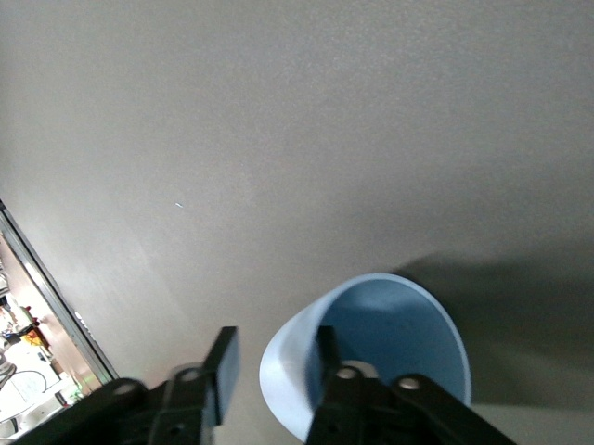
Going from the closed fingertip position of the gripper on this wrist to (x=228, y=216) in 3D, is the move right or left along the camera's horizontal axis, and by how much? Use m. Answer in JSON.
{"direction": "left", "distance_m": 0.041}

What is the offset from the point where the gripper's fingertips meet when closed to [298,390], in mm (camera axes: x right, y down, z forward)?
(10, 8, -11)

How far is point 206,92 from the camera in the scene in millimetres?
215

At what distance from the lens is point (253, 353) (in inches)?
13.09

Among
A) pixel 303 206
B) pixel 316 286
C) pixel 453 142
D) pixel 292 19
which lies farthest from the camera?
pixel 316 286

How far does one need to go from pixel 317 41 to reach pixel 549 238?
11.9 cm

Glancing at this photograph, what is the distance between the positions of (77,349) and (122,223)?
0.728m

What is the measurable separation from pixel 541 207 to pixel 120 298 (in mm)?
608

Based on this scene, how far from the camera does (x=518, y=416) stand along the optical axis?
0.169 m

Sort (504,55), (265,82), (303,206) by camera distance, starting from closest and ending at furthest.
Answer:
(504,55) → (265,82) → (303,206)

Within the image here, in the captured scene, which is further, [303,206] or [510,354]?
[303,206]

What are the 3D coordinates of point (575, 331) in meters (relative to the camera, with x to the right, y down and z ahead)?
(0.104, 0.040, 0.134)

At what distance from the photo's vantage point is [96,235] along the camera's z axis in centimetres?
51.4

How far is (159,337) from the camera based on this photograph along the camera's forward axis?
532mm

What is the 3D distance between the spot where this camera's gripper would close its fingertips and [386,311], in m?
0.061

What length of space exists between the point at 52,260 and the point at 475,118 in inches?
39.80

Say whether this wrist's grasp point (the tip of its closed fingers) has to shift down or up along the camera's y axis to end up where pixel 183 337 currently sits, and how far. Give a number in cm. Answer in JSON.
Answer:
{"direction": "down", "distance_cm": 7.9}

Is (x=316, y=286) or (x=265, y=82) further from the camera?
(x=316, y=286)

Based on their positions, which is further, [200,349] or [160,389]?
[200,349]

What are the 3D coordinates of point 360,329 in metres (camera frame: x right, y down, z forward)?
(0.032, 0.054, 0.189)

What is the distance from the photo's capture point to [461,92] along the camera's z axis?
0.124 m

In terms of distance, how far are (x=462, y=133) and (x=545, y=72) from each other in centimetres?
3.0

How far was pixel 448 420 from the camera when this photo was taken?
0.308 feet

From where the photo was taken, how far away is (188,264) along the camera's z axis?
0.342 m

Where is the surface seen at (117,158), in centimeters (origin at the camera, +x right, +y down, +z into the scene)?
(-17.6, -6.6, 34.4)

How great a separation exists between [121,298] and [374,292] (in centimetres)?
52.1

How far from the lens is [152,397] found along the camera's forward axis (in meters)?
0.114
